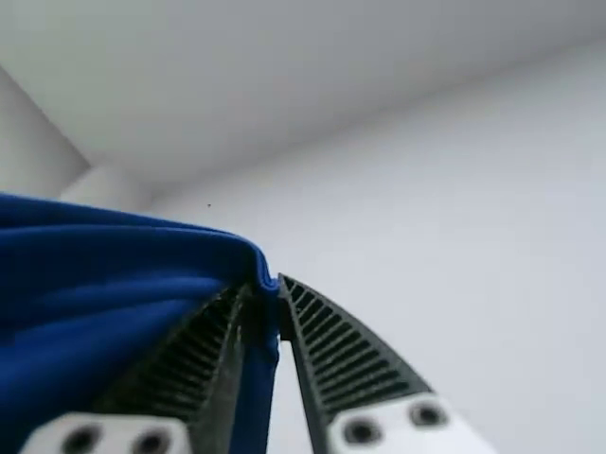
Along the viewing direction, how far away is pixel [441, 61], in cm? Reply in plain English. About 69.7 cm.
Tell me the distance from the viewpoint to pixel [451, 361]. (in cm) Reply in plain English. It's 33.4 cm away.
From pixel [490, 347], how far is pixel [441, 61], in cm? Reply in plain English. 51.9 cm or so.
